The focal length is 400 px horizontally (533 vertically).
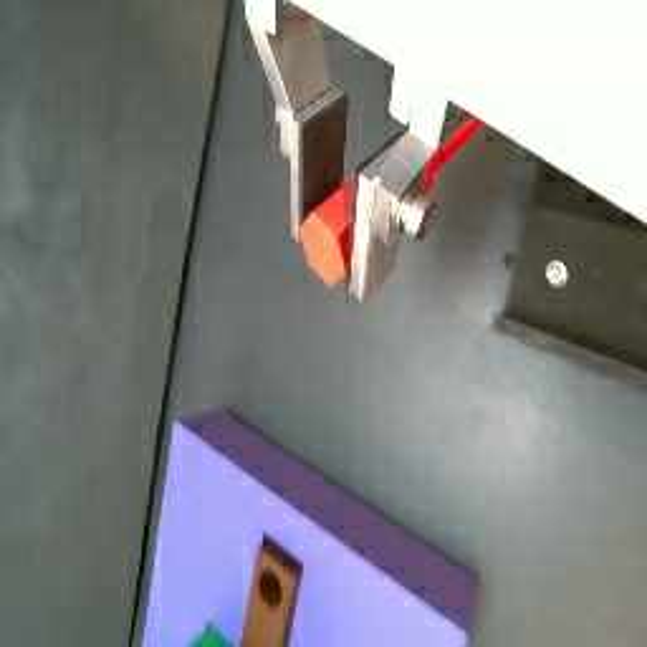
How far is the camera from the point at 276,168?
0.328m

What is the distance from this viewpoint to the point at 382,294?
11.17 inches

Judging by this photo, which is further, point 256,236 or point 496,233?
point 256,236

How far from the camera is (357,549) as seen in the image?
0.241 m

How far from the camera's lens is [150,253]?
0.362 metres

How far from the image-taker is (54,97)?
0.318 metres

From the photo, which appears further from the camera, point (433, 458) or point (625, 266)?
point (433, 458)

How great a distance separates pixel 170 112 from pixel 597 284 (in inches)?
13.20

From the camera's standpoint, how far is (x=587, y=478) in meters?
0.224

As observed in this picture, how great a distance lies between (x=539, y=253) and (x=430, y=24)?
190 millimetres

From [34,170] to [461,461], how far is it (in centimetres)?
37.1

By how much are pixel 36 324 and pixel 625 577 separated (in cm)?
44.7

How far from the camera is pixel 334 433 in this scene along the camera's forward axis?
30.4cm

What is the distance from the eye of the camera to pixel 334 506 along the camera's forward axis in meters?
0.274

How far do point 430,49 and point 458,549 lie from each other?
0.818ft

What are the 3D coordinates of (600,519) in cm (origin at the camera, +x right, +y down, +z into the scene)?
(16.1, 8.2, 22.1)

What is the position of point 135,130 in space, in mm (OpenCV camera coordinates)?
(-156, -127, 340)

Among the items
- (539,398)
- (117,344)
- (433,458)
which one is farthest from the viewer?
(117,344)

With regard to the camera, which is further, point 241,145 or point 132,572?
point 132,572

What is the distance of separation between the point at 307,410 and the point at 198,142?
0.206 m

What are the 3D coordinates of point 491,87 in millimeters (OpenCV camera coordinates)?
(30, -31, 68)

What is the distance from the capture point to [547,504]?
234mm

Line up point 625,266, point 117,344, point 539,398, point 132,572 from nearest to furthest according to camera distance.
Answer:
point 625,266 → point 539,398 → point 117,344 → point 132,572
